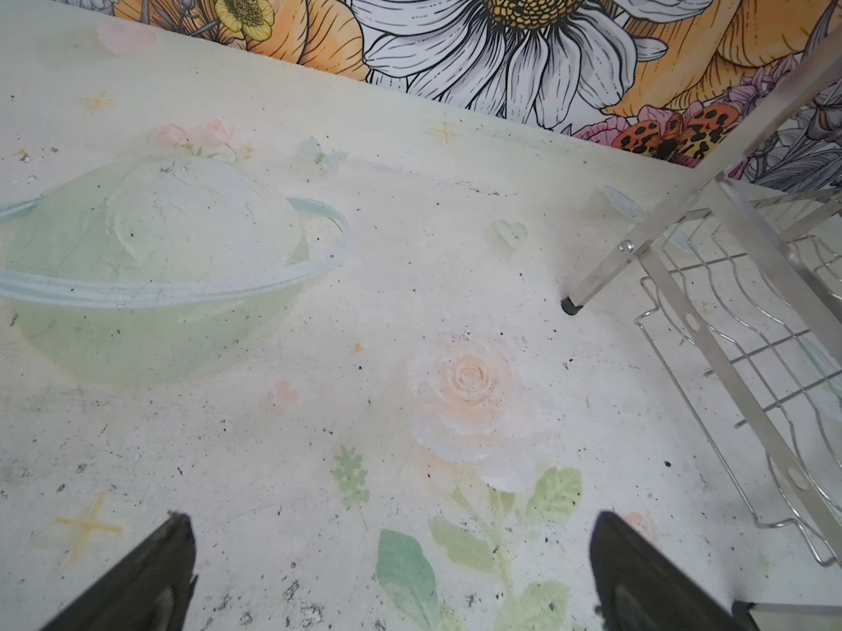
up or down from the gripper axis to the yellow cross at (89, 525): down
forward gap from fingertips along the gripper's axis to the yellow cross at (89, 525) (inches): 3.3
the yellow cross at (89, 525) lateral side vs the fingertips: left
